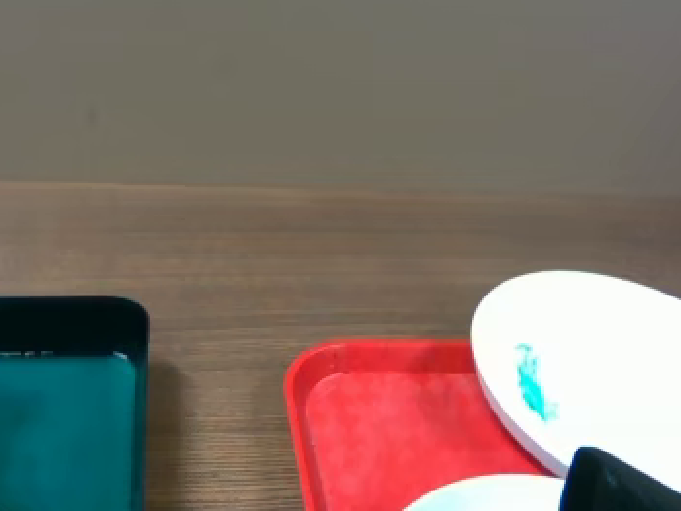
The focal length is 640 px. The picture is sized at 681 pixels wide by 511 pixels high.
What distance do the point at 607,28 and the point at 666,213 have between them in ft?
0.65

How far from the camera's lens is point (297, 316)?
43.0 centimetres

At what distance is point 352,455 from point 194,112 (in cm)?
36.2

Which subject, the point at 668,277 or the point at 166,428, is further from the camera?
the point at 668,277

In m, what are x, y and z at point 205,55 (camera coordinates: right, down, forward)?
(-0.119, -0.175, 0.543)

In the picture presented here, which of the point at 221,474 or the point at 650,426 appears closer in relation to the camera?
the point at 221,474

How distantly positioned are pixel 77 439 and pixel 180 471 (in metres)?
0.06

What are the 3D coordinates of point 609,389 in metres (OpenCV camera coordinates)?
(0.159, 0.080, 0.404)

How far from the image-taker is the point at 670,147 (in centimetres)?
69.0

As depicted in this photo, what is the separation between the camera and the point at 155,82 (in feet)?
1.79

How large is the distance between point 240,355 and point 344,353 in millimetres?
63

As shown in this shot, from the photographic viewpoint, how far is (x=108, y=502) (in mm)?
274

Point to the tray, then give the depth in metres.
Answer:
(356, 443), 0.334 metres

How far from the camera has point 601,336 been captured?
1.423 ft

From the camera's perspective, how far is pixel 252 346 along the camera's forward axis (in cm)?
39.5

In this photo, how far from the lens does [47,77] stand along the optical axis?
0.52m

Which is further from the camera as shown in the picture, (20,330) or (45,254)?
(45,254)

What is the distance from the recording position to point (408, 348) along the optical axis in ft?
1.31
